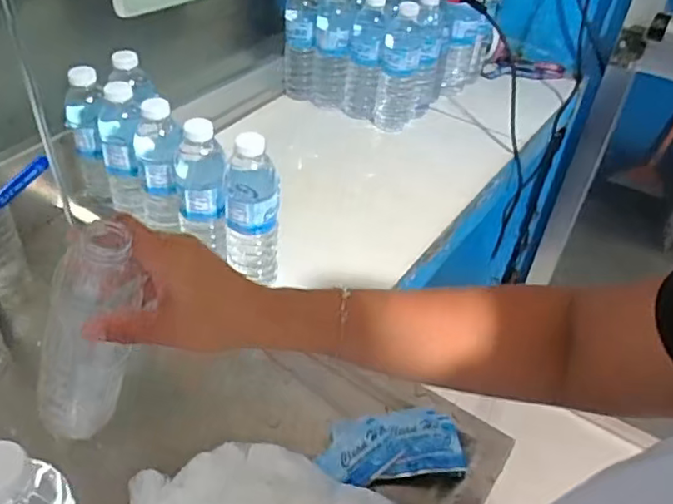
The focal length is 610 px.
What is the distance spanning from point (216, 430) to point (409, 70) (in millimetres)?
657

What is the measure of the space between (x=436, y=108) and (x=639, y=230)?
4.960 feet

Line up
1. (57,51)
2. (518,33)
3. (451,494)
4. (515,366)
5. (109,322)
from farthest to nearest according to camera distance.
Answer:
(518,33)
(57,51)
(451,494)
(515,366)
(109,322)

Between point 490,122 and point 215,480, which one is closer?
point 215,480

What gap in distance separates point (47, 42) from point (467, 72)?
75.6 centimetres

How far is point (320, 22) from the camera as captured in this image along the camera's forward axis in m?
1.004

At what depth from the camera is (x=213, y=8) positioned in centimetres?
107.1

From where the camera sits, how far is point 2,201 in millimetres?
559

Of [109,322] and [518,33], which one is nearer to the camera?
[109,322]

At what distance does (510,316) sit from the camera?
411mm

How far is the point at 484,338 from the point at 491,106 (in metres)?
0.826

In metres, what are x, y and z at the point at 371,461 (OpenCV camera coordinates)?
(0.031, 0.184, 0.534)

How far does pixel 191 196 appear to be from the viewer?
0.662 m

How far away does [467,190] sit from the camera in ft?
3.791

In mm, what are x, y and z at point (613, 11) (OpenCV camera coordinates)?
(499, -435, 1121)

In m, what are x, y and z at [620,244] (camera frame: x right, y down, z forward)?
(1.040, -0.029, 2.277)

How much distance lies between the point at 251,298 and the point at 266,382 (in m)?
0.225

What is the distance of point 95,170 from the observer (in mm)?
762

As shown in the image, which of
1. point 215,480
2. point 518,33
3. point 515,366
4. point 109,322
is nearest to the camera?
point 109,322

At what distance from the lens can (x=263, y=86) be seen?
1.064m

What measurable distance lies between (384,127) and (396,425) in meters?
0.613

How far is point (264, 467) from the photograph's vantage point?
471 millimetres

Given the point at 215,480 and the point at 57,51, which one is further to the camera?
the point at 57,51
